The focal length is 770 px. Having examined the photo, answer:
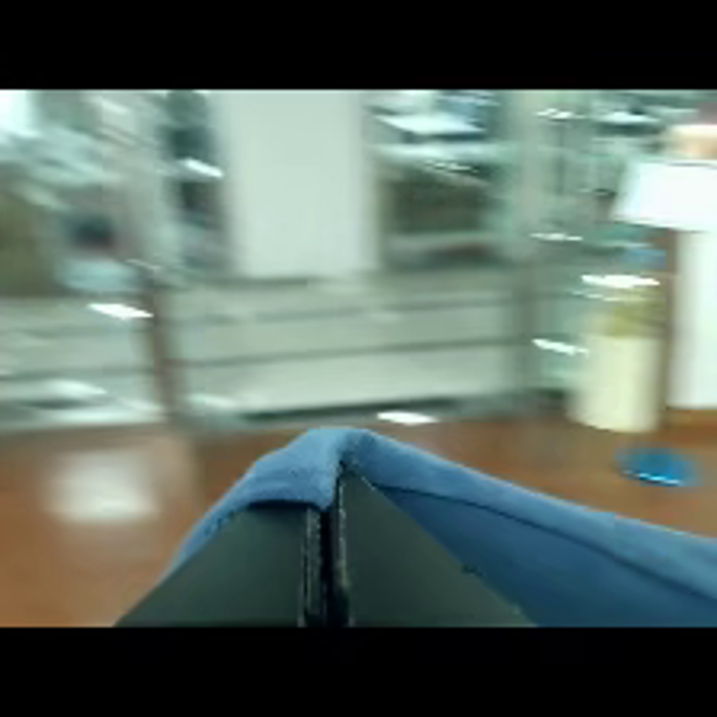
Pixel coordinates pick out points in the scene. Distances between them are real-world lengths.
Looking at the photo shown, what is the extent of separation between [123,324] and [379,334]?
56.2 cm

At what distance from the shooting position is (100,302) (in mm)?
1640

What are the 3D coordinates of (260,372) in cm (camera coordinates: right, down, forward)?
(-16.6, 0.4, 174.0)

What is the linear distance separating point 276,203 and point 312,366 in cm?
37.9

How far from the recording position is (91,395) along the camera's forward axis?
171.8 cm

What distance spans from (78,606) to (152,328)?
70.5cm

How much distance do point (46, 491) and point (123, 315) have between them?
424mm

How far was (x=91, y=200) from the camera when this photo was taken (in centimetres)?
153.7

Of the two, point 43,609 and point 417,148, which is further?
point 417,148

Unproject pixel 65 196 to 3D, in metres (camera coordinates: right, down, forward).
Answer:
(-0.534, -0.347, 1.528)

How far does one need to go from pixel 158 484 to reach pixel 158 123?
0.690m

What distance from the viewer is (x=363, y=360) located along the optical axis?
68.93 inches

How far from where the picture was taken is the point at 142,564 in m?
1.195

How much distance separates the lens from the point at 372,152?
5.087ft

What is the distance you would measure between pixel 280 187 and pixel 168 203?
0.229 metres

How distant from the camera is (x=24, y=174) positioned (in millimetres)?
1500

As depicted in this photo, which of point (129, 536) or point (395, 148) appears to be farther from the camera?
point (395, 148)

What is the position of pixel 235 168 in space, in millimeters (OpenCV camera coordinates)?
(-198, -406, 1537)

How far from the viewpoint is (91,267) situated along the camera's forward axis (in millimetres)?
1603

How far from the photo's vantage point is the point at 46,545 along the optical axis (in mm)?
1257

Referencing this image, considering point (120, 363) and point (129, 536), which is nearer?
point (129, 536)
